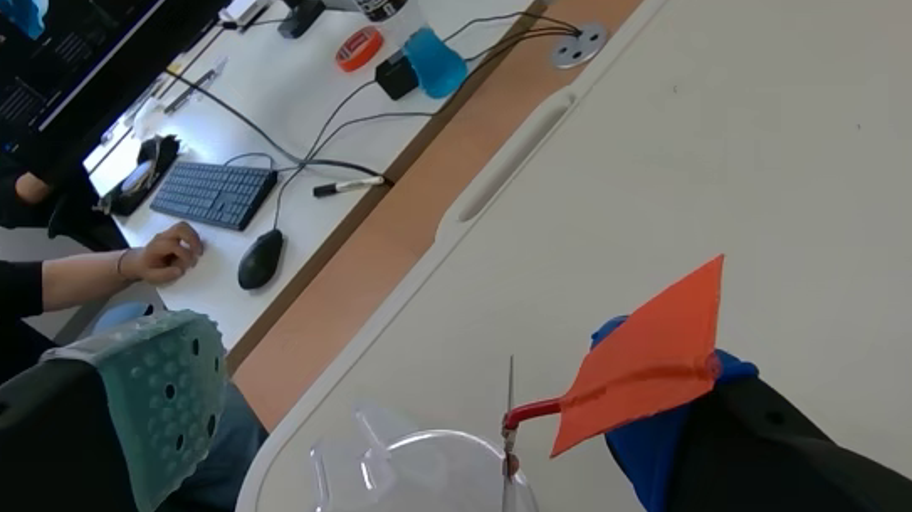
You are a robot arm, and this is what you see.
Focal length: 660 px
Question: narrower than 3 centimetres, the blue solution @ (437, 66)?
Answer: no

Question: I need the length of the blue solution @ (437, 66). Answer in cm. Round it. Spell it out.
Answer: nine centimetres

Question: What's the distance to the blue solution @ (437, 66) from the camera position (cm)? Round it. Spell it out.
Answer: eighty-eight centimetres

